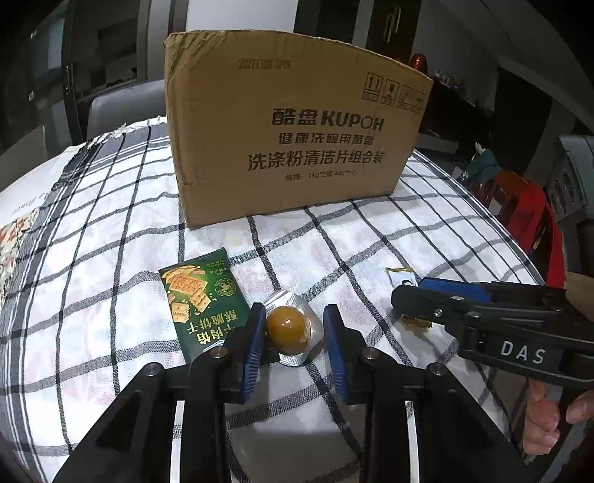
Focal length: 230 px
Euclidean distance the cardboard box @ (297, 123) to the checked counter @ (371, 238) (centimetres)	11.9
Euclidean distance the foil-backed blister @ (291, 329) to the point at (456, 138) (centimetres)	392.6
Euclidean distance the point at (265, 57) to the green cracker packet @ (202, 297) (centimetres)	15.0
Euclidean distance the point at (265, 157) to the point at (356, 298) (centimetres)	12.0
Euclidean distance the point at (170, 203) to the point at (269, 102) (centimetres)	14.0
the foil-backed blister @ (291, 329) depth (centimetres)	11.6
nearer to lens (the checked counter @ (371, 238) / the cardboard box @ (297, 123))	cardboard box
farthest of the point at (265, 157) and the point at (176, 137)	point at (265, 157)
